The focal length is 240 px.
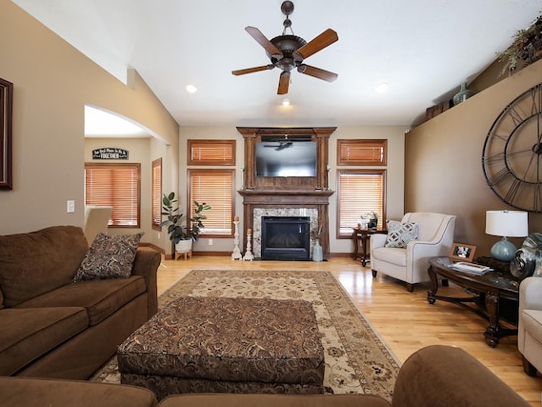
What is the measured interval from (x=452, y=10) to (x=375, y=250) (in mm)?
3040

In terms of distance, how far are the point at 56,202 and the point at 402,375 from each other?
3.22 m

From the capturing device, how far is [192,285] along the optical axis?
11.3ft

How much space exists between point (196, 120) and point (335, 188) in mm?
3187

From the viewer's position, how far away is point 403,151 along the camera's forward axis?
502 cm

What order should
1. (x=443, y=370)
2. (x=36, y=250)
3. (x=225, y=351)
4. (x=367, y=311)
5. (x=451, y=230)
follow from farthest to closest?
(x=451, y=230) → (x=367, y=311) → (x=36, y=250) → (x=225, y=351) → (x=443, y=370)

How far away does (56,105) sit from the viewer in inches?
99.1

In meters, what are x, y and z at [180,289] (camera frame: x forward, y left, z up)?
(3.31, 1.20, -1.15)

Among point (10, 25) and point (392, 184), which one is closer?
point (10, 25)

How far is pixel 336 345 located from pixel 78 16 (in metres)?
4.25

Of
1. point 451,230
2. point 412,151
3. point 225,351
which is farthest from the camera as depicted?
point 412,151

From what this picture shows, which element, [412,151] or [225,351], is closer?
[225,351]

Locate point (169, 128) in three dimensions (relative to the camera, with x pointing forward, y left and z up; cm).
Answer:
(478, 195, 145)

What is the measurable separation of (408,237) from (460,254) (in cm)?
82

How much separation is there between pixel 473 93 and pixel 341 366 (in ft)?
13.5

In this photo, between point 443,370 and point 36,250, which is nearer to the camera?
point 443,370

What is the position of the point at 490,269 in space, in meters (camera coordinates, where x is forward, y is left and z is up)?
(2.37, -2.20, -0.66)

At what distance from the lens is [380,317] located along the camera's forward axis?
250 cm

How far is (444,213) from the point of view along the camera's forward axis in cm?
374

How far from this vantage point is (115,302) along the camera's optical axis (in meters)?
1.89

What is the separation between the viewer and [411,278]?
3.12m

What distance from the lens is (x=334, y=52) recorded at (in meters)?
3.22

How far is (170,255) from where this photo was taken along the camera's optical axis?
4.98m
